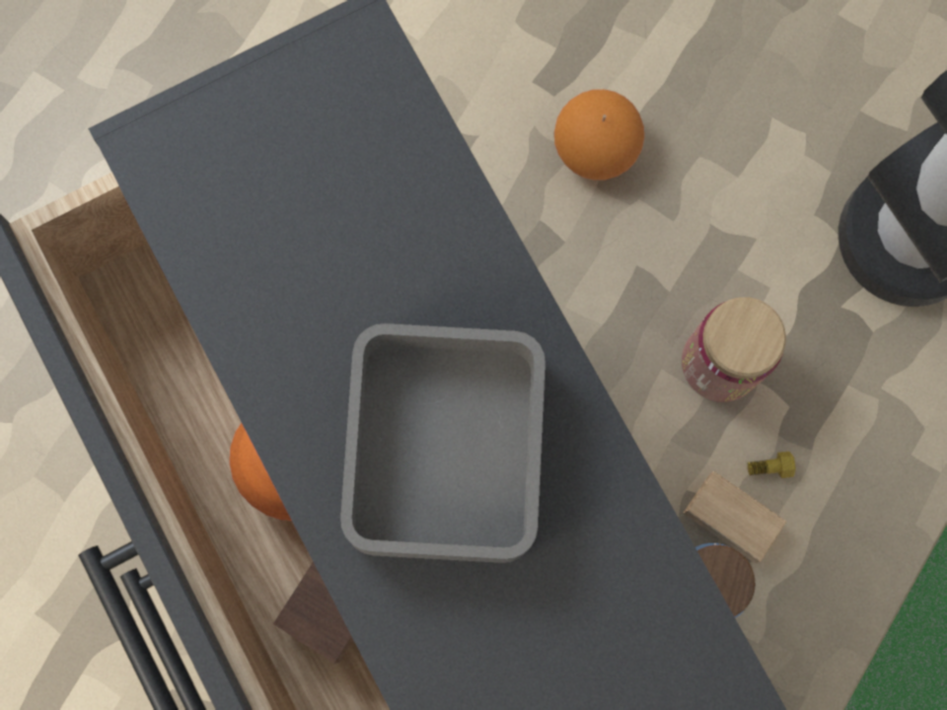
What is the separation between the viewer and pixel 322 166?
2.368 feet

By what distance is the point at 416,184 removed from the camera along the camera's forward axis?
0.721 meters

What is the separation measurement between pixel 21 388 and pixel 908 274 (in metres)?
0.734

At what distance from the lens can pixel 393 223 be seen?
2.352ft

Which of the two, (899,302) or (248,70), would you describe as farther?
(899,302)

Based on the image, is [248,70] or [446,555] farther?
[248,70]

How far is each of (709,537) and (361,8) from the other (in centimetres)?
63.5

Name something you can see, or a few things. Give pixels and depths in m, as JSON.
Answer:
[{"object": "block", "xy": [735, 517], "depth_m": 1.208}]

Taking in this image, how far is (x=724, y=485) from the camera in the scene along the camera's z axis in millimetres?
1213

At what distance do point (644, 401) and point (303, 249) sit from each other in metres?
0.587

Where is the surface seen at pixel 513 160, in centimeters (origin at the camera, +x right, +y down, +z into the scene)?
(3.4, -16.6, 128.8)

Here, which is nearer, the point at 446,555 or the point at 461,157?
the point at 446,555

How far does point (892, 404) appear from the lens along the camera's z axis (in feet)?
4.110

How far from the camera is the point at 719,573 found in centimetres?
112.7

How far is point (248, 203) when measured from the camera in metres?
0.718

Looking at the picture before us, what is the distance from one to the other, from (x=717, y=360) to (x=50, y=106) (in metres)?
0.605

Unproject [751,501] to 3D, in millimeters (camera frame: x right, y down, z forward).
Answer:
(223, 117, 1211)

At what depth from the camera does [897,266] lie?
4.066ft
